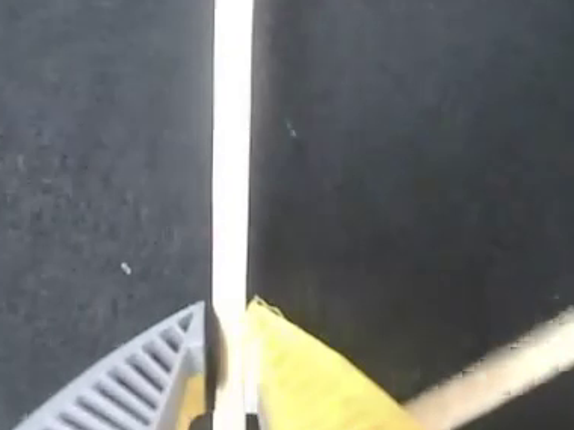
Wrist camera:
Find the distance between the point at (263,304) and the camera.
140 millimeters
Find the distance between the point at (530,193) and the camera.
138 millimeters
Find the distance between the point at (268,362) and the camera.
116 millimeters
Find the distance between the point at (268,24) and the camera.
127 millimeters
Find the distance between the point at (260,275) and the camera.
139 millimeters
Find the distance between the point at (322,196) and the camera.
135 millimeters
